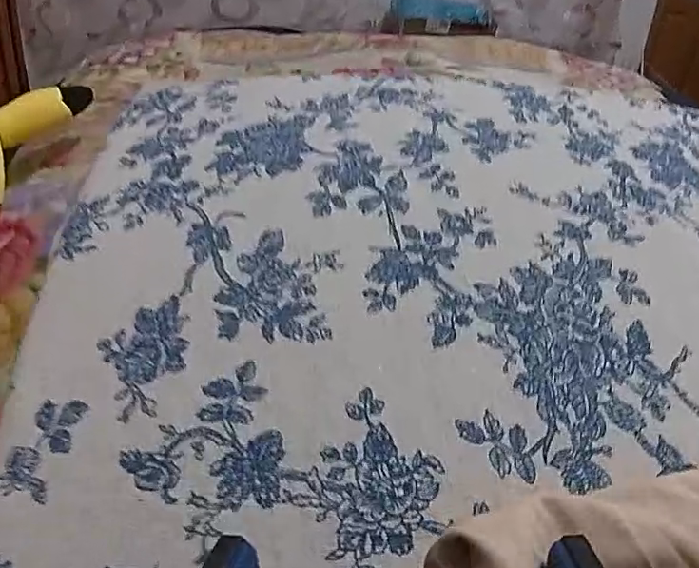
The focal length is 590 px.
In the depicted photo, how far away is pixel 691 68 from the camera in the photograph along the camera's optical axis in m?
1.808

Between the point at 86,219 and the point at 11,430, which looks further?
the point at 86,219

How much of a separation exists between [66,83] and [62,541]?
119.4cm

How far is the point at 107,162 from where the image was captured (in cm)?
27.1

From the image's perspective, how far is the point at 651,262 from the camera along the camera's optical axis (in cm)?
22.1

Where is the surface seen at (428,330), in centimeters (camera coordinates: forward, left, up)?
(18.2, -2.5, -1.4)

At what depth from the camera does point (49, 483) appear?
0.135 m

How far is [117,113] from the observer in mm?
870

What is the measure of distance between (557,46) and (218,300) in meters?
2.204

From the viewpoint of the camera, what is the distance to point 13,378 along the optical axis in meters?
0.164

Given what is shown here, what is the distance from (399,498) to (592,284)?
0.117m

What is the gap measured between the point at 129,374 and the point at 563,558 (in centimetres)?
13.0

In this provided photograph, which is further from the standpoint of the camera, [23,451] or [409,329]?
[409,329]

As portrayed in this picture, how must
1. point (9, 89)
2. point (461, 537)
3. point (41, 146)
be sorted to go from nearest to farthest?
point (461, 537)
point (41, 146)
point (9, 89)

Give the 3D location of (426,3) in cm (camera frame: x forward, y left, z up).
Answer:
(185.5, -23.9, 98.5)

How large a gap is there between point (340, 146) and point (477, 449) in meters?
0.175

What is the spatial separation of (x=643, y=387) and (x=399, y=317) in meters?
0.082

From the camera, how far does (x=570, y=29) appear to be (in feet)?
6.485

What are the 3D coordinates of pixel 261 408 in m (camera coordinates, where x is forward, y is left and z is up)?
(0.157, 0.025, -0.034)

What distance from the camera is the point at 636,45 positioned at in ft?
6.740

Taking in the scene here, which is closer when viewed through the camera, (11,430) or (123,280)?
(11,430)

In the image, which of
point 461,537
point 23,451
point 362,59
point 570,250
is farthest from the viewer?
point 362,59

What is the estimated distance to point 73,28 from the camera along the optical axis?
1.778 m
